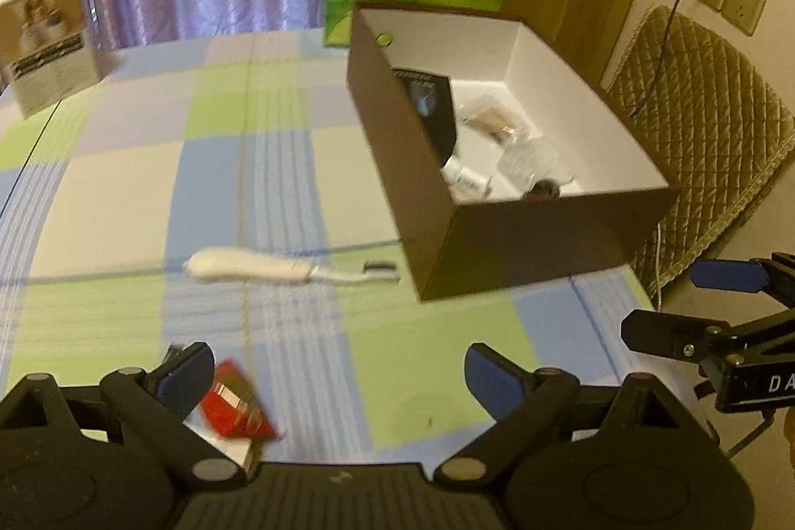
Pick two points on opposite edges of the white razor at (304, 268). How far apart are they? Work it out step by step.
Physical span ≈ 18.3 cm
Edge pixels: (184, 263), (398, 273)
Apparent span = sqrt((398 - 184)^2 + (273 - 263)^2) = 214 px
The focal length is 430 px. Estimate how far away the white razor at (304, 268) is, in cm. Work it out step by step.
Distance from the camera = focal length * physical span / apparent span = 430 * 18.3 / 214 = 36.8 cm
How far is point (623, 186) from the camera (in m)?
0.37
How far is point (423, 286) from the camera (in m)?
0.33
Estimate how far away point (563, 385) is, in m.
0.09
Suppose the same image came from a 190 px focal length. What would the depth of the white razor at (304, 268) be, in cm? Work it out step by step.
Distance from the camera = focal length * physical span / apparent span = 190 * 18.3 / 214 = 16.2 cm
